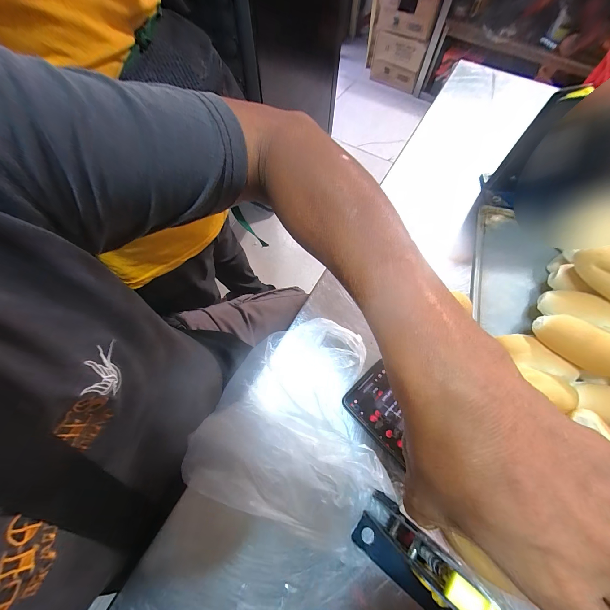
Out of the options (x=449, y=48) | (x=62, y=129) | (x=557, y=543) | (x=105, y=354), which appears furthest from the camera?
(x=449, y=48)

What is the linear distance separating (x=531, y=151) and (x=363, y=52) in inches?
76.69

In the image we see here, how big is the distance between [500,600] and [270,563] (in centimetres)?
20.1

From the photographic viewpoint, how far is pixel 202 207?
197 millimetres

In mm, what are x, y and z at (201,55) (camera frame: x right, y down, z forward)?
(-118, -283, 310)

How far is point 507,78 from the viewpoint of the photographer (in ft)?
1.88

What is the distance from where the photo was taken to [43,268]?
15.5cm

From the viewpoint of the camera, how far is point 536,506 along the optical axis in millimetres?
114

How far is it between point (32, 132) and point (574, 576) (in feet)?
1.01

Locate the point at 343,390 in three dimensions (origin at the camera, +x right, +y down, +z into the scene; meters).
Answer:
(0.046, 0.101, 0.323)

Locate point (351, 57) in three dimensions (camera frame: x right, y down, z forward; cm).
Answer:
(30.5, -163.0, 179.9)

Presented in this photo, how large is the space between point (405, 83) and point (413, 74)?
0.06 metres

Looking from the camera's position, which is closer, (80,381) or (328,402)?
(80,381)

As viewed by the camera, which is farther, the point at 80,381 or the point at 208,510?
the point at 208,510

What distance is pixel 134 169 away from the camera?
160 millimetres

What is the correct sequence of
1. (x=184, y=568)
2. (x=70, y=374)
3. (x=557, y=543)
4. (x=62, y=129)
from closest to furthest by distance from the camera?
(x=557, y=543), (x=62, y=129), (x=70, y=374), (x=184, y=568)

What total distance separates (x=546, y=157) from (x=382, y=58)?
1.78 meters

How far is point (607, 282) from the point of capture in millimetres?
291

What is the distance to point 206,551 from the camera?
0.864 ft

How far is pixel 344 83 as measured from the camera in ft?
5.71

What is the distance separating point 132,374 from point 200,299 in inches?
13.21

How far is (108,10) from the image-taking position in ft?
0.81
